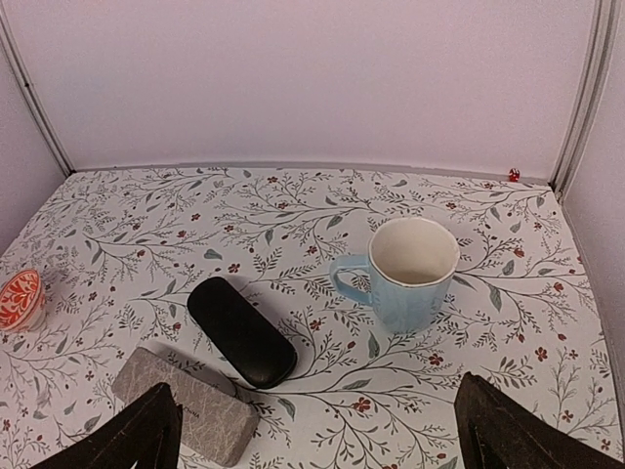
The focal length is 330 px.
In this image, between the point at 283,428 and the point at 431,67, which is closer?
the point at 283,428

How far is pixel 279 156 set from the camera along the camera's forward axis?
2.029ft

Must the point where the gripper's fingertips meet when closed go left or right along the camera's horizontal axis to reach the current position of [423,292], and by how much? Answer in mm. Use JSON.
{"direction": "right", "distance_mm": 89}

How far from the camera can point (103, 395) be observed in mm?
314

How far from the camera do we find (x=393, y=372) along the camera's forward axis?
0.314m

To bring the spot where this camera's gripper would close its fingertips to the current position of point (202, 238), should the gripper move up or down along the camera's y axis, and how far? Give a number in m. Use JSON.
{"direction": "up", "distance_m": 0.043}

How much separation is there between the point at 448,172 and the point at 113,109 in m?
0.695

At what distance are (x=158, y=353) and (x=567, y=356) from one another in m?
0.481

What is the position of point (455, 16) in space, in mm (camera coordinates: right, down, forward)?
(202, -308, 376)

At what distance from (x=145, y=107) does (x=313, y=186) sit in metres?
0.391

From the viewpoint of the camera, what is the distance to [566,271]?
363mm

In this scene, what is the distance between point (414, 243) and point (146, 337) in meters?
0.337

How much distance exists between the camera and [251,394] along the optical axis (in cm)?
31.4

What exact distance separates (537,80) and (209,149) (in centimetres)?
61.4

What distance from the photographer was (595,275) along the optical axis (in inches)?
14.87

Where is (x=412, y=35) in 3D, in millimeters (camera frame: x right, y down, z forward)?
(144, -287, 415)

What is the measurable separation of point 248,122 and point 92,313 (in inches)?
16.39

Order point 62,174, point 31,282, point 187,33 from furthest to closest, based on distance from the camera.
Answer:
1. point 62,174
2. point 187,33
3. point 31,282

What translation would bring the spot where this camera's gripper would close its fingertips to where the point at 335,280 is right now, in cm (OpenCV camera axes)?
(1.9, -0.7, 22.0)

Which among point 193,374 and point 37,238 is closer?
point 193,374

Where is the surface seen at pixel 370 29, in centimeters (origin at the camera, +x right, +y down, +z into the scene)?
(8.3, -29.6, 42.1)

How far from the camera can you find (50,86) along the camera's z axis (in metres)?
0.574

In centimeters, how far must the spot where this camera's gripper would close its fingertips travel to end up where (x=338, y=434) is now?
23.1

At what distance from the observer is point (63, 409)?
297mm

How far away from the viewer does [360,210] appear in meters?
0.490

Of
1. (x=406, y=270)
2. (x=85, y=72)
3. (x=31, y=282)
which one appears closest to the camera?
(x=406, y=270)

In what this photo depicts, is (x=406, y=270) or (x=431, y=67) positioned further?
(x=431, y=67)
